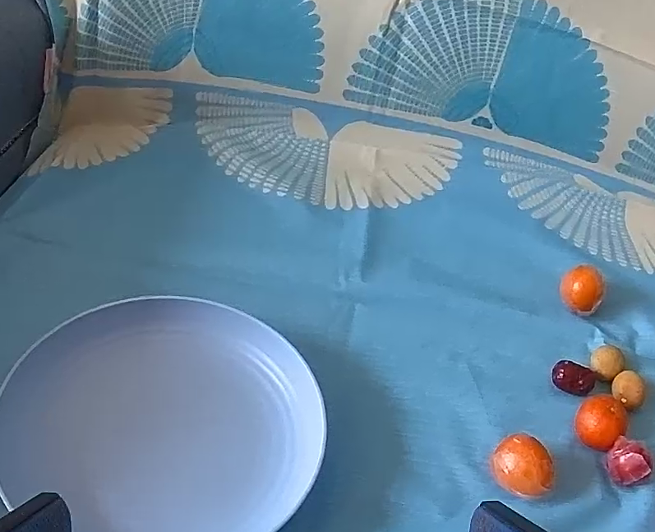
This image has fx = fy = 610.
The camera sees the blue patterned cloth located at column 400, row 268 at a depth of 48.3 cm.
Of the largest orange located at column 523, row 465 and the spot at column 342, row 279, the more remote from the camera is the spot at column 342, row 279.
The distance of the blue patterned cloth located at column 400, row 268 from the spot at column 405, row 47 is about 24.4 cm.
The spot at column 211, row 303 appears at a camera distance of 40.4 cm.
